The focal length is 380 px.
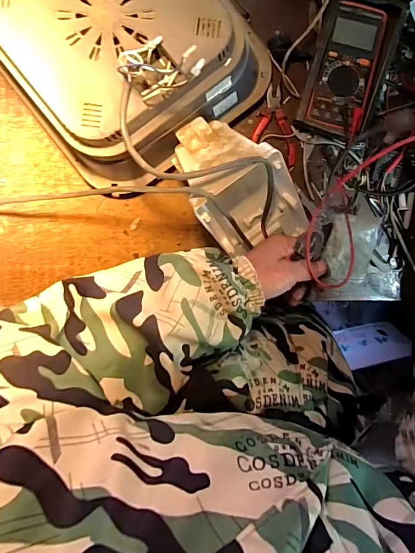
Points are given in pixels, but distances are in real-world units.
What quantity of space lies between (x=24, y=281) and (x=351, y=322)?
1.16 meters

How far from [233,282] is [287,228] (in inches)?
7.59

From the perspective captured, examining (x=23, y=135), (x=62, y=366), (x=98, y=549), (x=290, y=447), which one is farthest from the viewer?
(x=23, y=135)

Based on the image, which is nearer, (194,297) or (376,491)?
(376,491)

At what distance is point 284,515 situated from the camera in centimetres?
24.0

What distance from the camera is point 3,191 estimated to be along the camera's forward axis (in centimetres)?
55.9

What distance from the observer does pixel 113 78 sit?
15.57 inches

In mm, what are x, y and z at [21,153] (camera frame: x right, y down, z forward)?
(-260, -182, 543)

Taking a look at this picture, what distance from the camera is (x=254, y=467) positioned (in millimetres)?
284

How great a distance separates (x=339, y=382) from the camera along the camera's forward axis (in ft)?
1.67

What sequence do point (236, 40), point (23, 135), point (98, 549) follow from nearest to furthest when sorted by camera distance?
point (98, 549), point (236, 40), point (23, 135)

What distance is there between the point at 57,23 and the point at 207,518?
0.46 meters

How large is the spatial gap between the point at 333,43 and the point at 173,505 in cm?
52.9

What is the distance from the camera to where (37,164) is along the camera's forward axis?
54.9cm

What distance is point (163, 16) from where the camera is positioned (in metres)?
0.38

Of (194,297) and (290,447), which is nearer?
(290,447)

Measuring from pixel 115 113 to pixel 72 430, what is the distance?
295 mm

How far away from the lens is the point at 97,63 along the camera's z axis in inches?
15.50

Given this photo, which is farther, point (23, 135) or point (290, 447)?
point (23, 135)

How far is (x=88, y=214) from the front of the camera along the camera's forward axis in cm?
57.2

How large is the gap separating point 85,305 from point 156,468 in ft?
0.56

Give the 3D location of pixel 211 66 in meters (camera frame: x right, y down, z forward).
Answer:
(0.005, -0.243, 0.394)

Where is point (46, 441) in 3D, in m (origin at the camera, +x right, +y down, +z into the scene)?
(-0.094, 0.093, 0.272)
